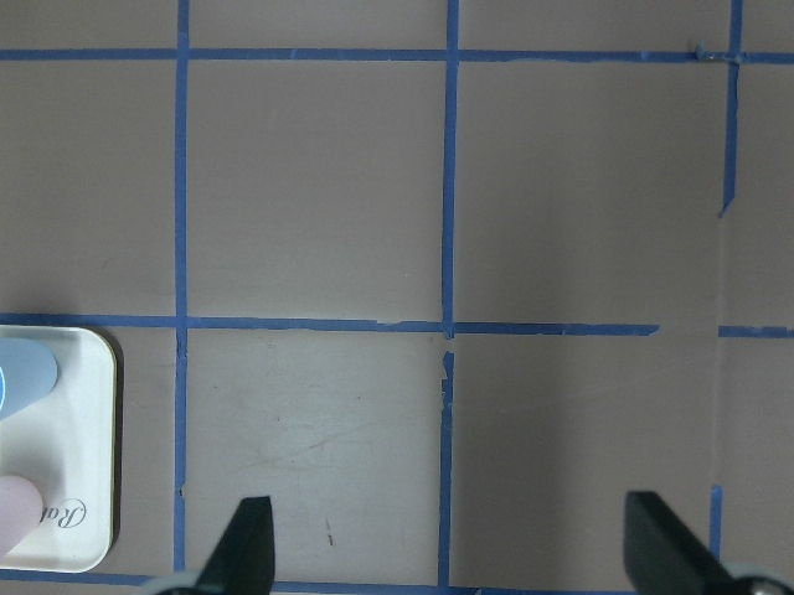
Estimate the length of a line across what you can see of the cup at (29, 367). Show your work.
Physical span ≈ 5.7 cm
Endpoints: (29, 340), (29, 404)
Apparent span = 404 − 340 = 64 px
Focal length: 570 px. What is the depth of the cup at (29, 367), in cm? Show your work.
Distance = focal length × physical span ÷ apparent span = 570 × 5.7 ÷ 64 = 50.8 cm
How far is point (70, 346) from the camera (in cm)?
51.8
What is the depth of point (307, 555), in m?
0.522
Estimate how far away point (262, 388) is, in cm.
51.8
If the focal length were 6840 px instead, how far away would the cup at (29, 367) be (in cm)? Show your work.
Distance = focal length × physical span ÷ apparent span = 6840 × 5.7 ÷ 64 = 609.2 cm
